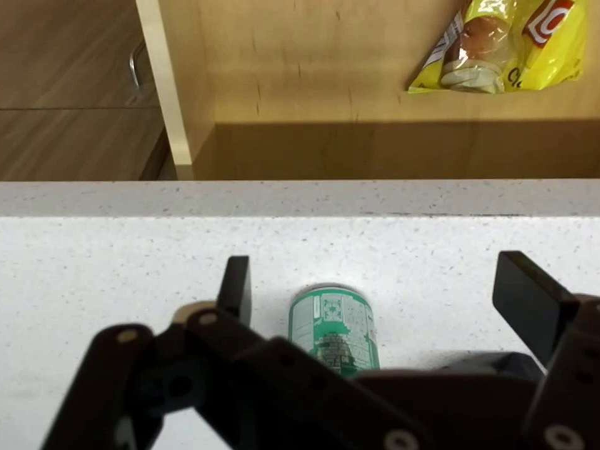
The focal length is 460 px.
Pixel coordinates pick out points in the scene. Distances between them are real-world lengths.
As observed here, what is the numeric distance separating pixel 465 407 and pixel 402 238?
0.615 ft

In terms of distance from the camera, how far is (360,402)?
79 millimetres

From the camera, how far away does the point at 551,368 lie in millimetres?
93

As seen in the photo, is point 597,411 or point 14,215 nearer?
point 597,411

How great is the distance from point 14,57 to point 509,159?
555 millimetres

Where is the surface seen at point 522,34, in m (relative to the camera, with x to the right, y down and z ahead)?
(0.136, -0.117, 0.286)

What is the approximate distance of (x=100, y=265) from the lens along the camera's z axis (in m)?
0.29

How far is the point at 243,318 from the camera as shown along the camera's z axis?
0.13 metres

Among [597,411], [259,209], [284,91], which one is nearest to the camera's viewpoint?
[597,411]

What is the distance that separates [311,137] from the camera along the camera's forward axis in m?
0.40

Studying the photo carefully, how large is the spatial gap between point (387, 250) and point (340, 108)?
149mm

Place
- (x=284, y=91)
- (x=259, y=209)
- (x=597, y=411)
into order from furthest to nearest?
(x=284, y=91) > (x=259, y=209) > (x=597, y=411)

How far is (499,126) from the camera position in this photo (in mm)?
383

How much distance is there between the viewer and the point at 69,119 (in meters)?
0.42

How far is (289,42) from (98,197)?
0.18 m

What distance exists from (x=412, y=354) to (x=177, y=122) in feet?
0.79

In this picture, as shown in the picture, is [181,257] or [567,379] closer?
[567,379]

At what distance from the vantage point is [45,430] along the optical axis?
450 mm

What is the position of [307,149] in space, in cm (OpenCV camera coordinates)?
(0.6, -6.6, 40.4)

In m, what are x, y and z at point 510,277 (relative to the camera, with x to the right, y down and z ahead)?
(0.069, 0.017, 0.153)

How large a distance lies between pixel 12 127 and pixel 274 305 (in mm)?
297

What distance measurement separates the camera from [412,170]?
41.5cm

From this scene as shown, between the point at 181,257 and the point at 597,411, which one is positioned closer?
the point at 597,411
